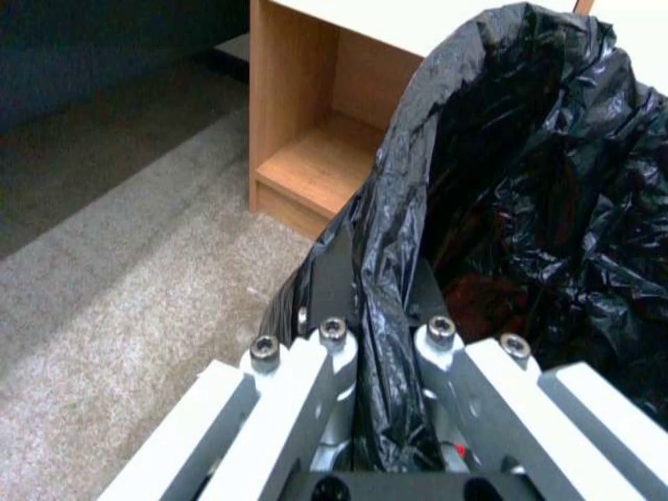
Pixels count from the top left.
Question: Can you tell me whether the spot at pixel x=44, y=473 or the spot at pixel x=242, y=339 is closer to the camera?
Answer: spot at pixel x=44, y=473

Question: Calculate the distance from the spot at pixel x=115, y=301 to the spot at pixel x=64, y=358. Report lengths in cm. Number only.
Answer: 7.7

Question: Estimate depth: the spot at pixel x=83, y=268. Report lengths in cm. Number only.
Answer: 48.7

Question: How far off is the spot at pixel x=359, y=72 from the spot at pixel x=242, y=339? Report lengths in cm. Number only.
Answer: 50.5

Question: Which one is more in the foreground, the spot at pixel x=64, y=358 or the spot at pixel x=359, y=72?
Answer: spot at pixel x=64, y=358

